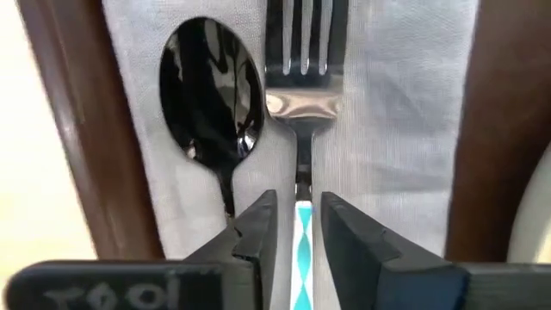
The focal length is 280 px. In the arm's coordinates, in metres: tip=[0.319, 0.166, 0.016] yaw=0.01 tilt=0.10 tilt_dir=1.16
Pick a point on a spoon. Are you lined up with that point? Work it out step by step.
Spoon: pixel (209, 100)
Spot straight below the gripper: (303, 205)
Offset right in the picture ≈ -0.033 m
Offset up in the picture ≈ 0.041 m
Picture right, in the arm's axes = (cos(yaw), sin(yaw)) = (cos(0.01), sin(0.01)) = (1.000, 0.010)
Picture up, in the arm's axes = (-sin(yaw), cos(yaw)) = (-0.010, 1.000)
Move = offset right · picture right + offset up · picture up = -0.033 · (1.000, 0.010) + 0.041 · (-0.010, 1.000) = (-0.033, 0.041) m
Goal = tip + move = (0.319, 0.166) + (-0.033, 0.041) = (0.286, 0.207) m
Distance to move = √((-0.033)² + 0.041²) = 0.053 m
Lined up (within 0.02 m)? 0.053 ≥ 0.02, so no
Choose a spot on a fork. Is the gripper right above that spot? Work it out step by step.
Fork: pixel (298, 95)
Spot straight below the gripper: (303, 205)
Offset right in the picture ≈ -0.003 m
Offset up in the picture ≈ 0.042 m
Picture right, in the arm's axes = (cos(yaw), sin(yaw)) = (cos(0.01), sin(0.01)) = (1.000, 0.010)
Picture up, in the arm's axes = (-sin(yaw), cos(yaw)) = (-0.010, 1.000)
Move = offset right · picture right + offset up · picture up = -0.003 · (1.000, 0.010) + 0.042 · (-0.010, 1.000) = (-0.003, 0.042) m
Goal = tip + move = (0.319, 0.166) + (-0.003, 0.042) = (0.316, 0.208) m
Distance to move = √((-0.003)² + 0.042²) = 0.042 m
Lined up (within 0.02 m)? 0.042 ≥ 0.02, so no
